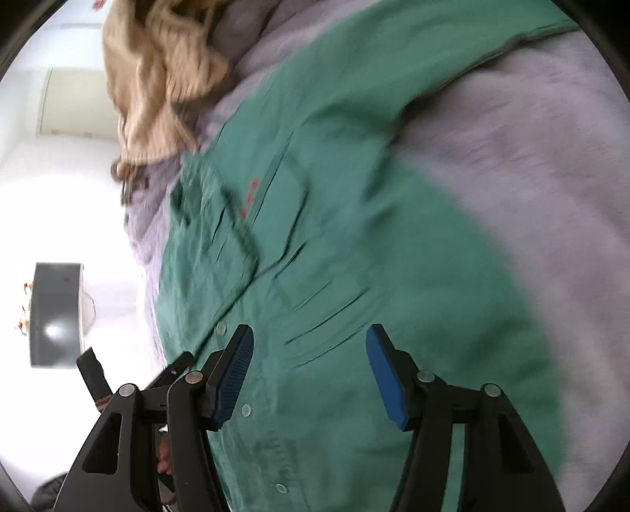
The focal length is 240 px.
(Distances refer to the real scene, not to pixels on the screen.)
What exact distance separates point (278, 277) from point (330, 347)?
8.0cm

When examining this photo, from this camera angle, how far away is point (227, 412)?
2.76 inches

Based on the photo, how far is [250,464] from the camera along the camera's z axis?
20.8 cm

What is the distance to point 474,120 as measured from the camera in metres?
0.110

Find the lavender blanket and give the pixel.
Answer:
(531, 177)

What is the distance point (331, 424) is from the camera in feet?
0.500

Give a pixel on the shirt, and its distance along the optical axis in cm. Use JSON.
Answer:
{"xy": [354, 275], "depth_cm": 16.6}

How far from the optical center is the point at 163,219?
57.5 cm

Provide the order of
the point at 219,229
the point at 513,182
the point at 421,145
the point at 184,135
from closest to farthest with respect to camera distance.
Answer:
the point at 513,182, the point at 421,145, the point at 219,229, the point at 184,135

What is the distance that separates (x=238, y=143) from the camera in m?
0.269

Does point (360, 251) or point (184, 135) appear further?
point (184, 135)

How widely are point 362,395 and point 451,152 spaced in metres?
0.167

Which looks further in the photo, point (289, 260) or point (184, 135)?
point (184, 135)

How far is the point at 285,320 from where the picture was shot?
0.203 m

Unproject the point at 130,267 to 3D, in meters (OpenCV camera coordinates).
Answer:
(-1.280, 0.002, 1.361)

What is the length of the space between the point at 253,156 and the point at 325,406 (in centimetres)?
25.2

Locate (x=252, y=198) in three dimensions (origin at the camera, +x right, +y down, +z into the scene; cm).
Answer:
(-6.4, -7.2, 24.5)

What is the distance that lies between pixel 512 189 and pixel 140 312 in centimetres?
95.5

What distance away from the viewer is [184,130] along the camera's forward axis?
1.215 ft
